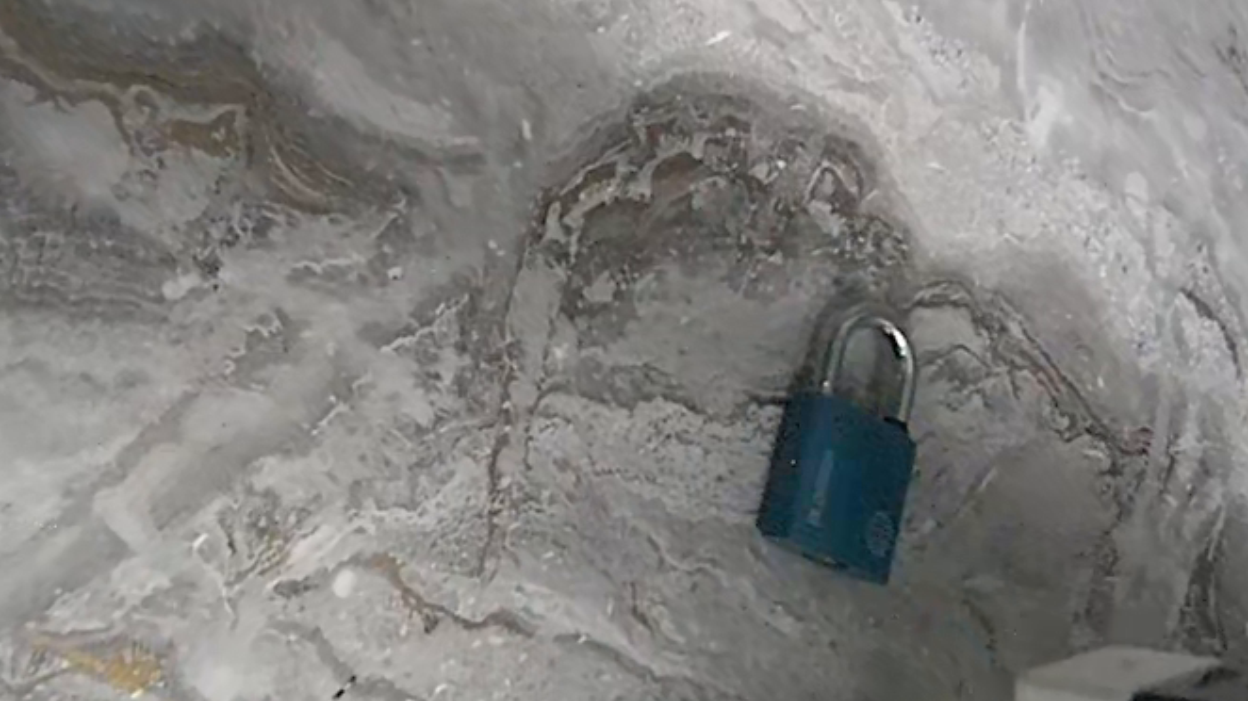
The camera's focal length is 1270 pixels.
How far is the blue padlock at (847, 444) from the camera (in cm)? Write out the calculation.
Physical size ≈ 6.6 cm
Edges: (819, 563), (879, 310)
Size in pixels = √((879 − 819)² + (563 − 310)²) = 260 px
Depth = focal length × physical size / size in pixels = 1270 × 6.6 / 260 = 32.2 cm
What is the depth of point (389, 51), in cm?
26.2
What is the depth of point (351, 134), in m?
0.257
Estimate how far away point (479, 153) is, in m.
0.271
